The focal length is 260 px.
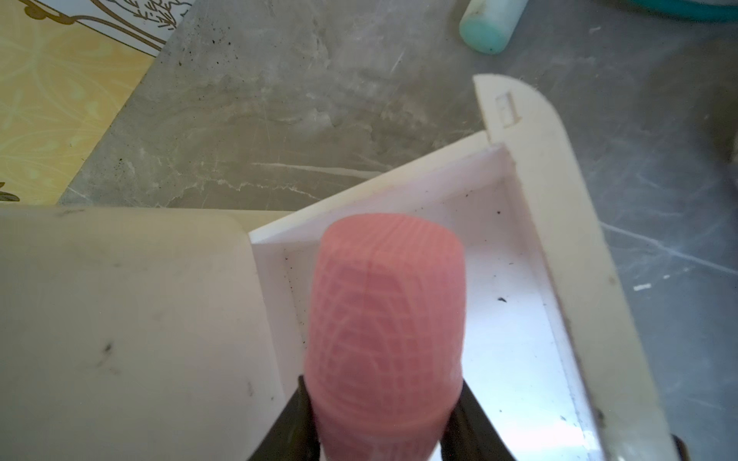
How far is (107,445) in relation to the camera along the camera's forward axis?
0.07 m

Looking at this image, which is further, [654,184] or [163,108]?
[163,108]

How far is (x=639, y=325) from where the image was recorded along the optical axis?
0.12m

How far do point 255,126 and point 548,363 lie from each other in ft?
0.84

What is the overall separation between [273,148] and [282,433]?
0.19 meters

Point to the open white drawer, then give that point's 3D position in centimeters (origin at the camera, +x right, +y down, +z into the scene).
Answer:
(560, 223), at (4.8, -0.2, 6.6)

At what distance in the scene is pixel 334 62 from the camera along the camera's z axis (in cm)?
18.3

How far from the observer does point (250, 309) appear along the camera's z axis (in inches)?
4.38

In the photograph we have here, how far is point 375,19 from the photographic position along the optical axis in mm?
168

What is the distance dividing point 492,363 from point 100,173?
51.0cm

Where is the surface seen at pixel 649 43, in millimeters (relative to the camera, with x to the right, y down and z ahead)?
(119, -76, 112)

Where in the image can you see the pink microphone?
(385, 319)

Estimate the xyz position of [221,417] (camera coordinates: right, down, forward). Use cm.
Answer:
(-5.4, 6.1, 9.1)

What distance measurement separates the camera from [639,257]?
0.12 m

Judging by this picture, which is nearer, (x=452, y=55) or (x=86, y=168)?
(x=452, y=55)

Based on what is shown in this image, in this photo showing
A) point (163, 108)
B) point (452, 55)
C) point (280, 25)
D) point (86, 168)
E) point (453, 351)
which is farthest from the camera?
point (86, 168)

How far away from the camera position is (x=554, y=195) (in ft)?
0.22

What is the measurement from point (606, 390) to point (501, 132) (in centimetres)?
6.7

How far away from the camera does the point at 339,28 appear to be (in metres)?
0.18
